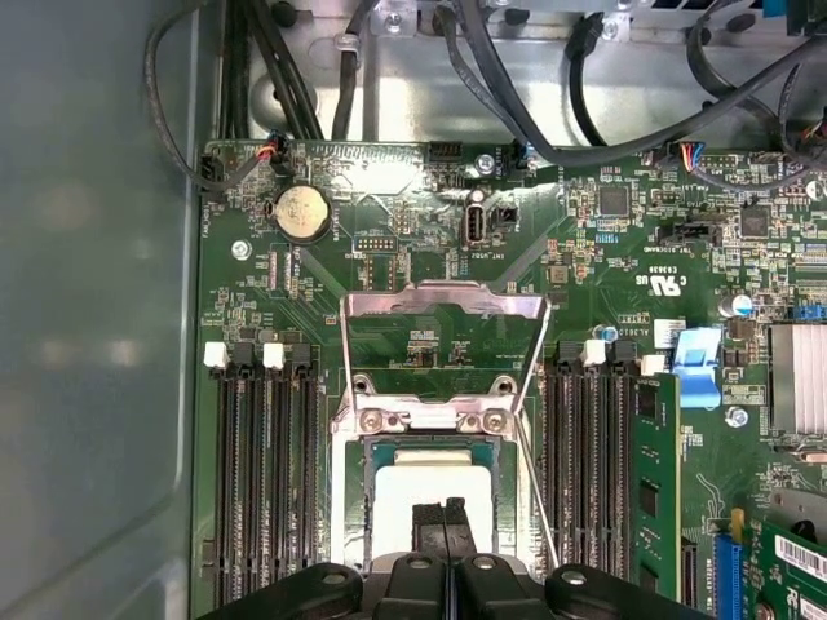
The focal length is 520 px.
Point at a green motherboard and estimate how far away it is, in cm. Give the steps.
Location: (636, 251)
Endpoints: (197, 379), (772, 380)
Span in pixels = √((772 - 197)² + (380 - 379)²) = 575 px
Physical span ≈ 22.5 cm
Depth = focal length · physical span / span in pixels = 520 · 22.5 / 575 = 20.3 cm
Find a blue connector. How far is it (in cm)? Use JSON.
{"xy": [728, 549], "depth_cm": 19.1}
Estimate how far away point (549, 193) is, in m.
0.20
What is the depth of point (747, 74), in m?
0.22
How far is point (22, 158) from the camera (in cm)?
10.8
